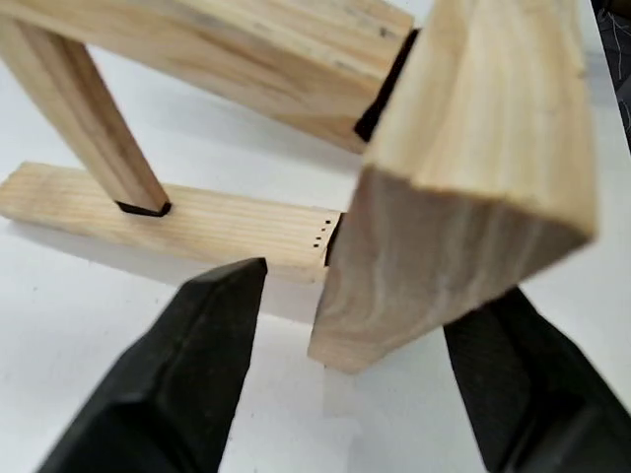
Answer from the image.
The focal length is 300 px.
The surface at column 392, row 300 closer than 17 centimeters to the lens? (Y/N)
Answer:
Y
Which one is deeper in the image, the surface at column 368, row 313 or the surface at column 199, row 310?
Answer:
the surface at column 368, row 313
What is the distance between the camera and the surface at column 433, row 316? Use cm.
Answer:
7.2 centimeters
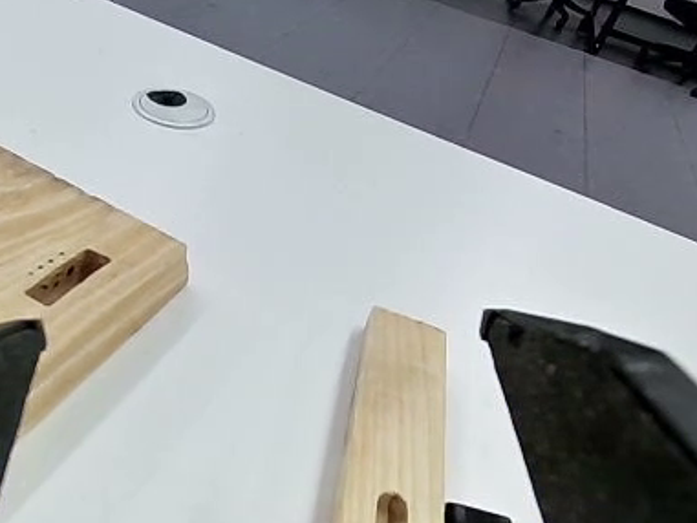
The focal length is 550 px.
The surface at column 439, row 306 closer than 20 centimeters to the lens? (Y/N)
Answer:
N
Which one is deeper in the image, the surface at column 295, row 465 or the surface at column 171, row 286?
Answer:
the surface at column 171, row 286
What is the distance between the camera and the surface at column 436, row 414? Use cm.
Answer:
21.1 centimeters
